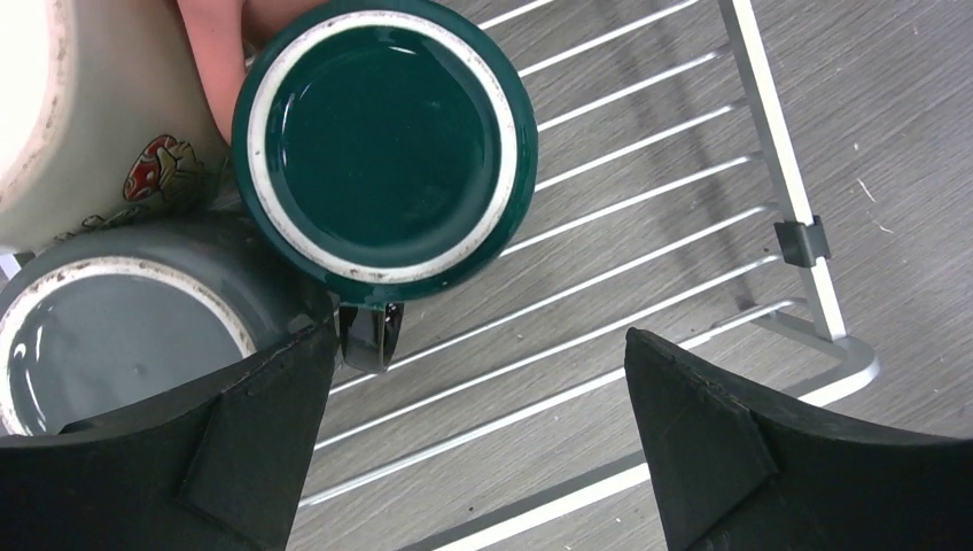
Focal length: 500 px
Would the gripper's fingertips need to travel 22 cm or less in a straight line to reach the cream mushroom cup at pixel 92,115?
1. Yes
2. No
1
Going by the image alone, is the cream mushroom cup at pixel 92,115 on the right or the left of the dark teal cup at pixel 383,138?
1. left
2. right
1
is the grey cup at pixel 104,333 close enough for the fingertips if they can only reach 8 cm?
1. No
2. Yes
1
